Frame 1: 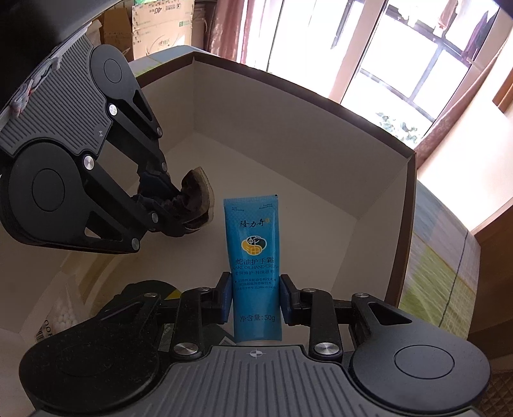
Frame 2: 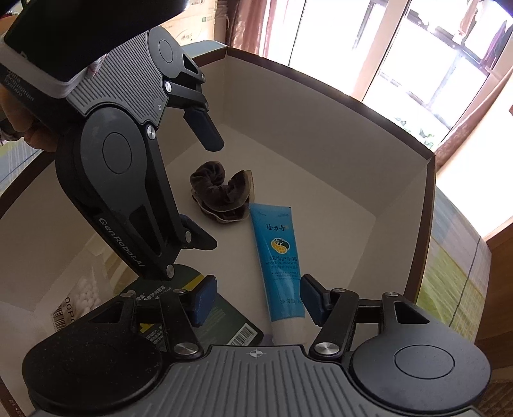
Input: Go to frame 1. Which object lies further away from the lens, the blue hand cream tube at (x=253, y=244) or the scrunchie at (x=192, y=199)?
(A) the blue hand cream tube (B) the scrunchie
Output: (B)
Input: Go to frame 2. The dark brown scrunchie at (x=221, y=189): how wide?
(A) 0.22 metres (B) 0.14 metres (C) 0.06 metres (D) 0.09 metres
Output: (C)
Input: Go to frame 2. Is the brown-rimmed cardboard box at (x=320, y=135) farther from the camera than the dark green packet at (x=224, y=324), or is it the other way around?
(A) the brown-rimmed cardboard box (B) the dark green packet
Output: (A)
